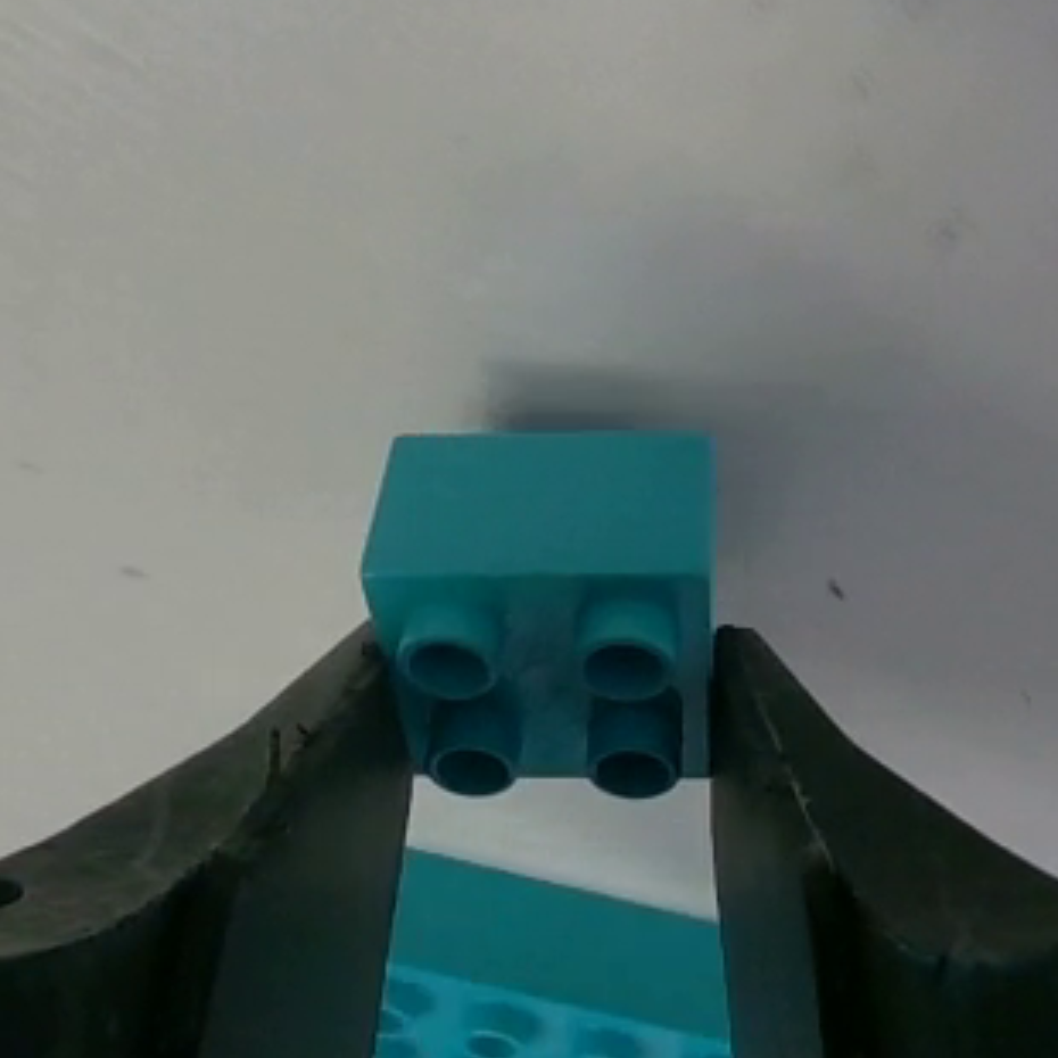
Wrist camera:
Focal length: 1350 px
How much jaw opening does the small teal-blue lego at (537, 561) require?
31 millimeters

